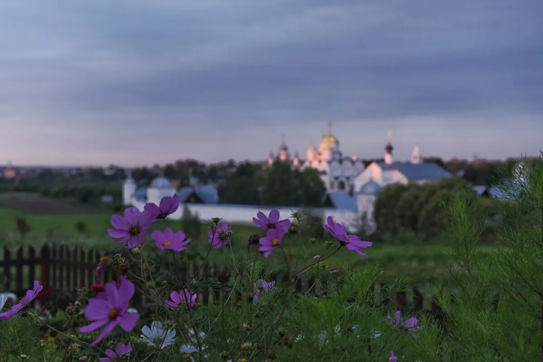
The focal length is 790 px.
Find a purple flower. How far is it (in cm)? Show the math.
Pixel: (111, 309)
Opposite edges: (91, 345), (130, 282)
Apparent size = √((130 − 91)² + (345 − 282)²) = 74 px
True size ≈ 7.5 cm
Distance = focal length × true size / apparent size = 790 × 7.5 / 74 = 80.1 cm
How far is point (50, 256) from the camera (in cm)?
96.8
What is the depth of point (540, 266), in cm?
80.1
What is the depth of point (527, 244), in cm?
80.2
